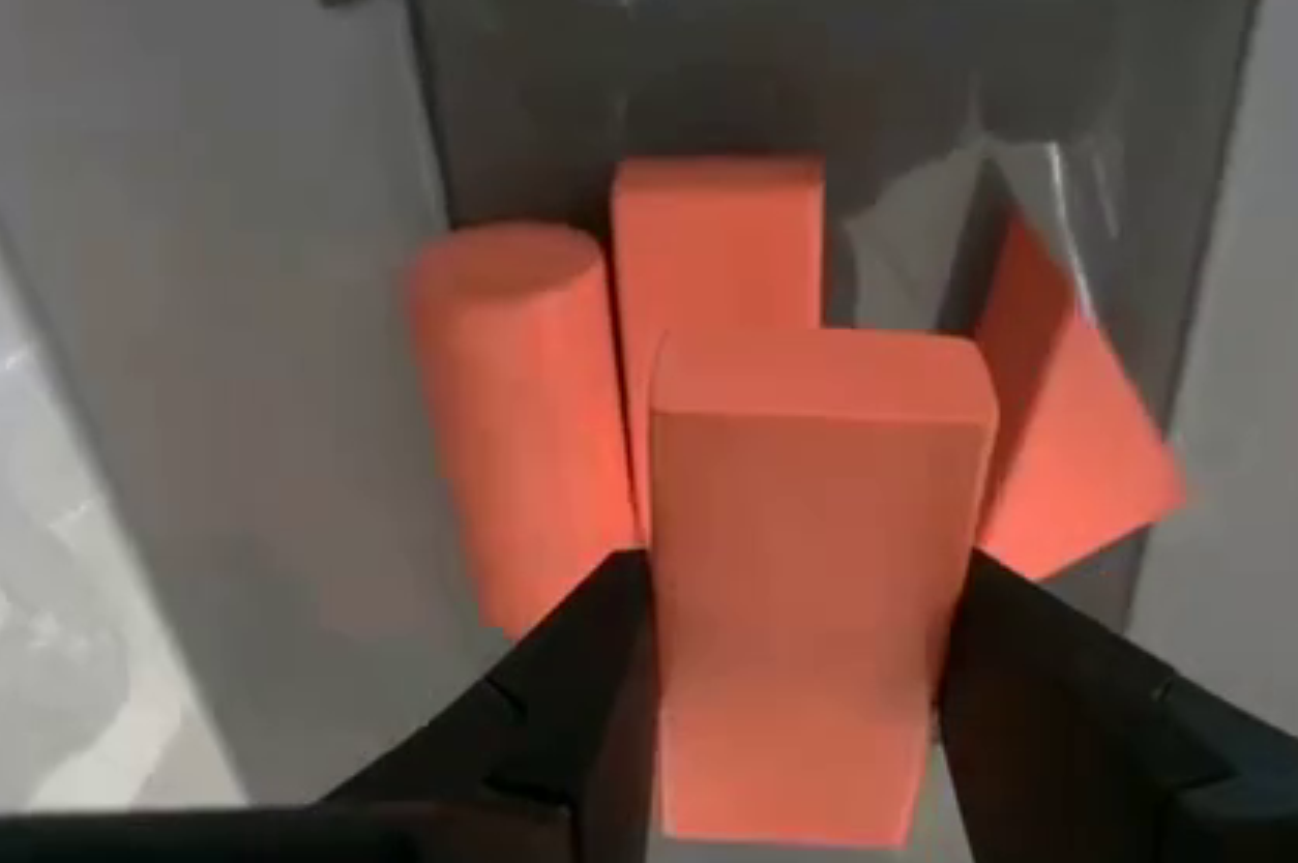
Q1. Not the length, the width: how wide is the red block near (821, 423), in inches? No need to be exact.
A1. I'd estimate 1in.

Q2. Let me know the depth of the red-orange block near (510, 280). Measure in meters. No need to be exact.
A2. Looks like 0.14m.

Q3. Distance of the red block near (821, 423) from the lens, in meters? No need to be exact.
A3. That's 0.09m.

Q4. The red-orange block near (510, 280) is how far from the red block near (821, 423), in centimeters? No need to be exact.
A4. My estimate is 7cm.

